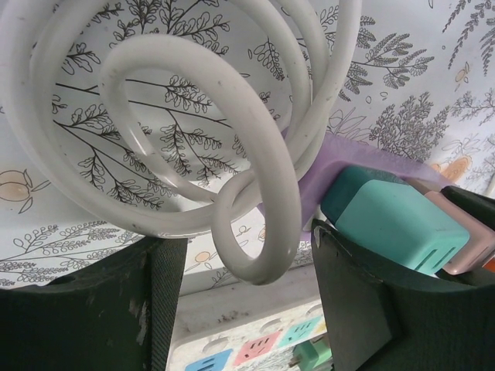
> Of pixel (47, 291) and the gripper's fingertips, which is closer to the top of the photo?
the gripper's fingertips
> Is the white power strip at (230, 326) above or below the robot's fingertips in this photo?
below
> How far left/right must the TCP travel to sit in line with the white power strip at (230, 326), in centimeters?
0.9 cm left
